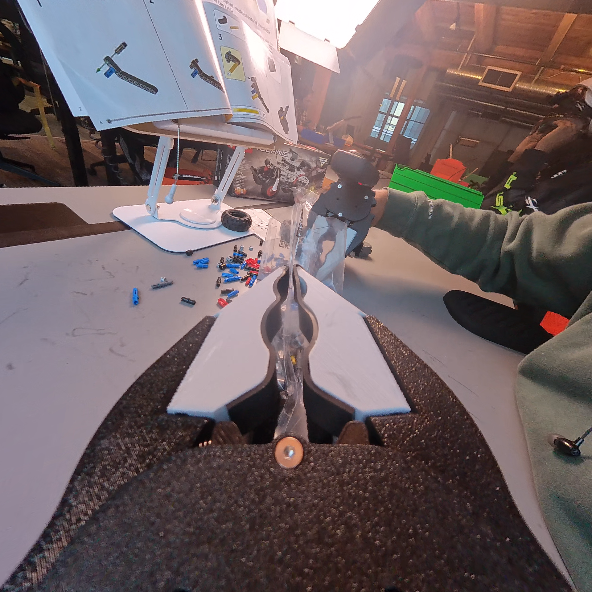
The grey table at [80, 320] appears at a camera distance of twenty-three centimetres.
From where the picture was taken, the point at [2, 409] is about sixteen centimetres away.
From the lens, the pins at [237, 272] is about thirty-six centimetres away.
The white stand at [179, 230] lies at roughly forty-one centimetres from the camera.
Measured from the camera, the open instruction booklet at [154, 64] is twenty-five centimetres away.
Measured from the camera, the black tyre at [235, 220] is forty-five centimetres away.
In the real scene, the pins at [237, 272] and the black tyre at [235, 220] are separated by fourteen centimetres, point to point.
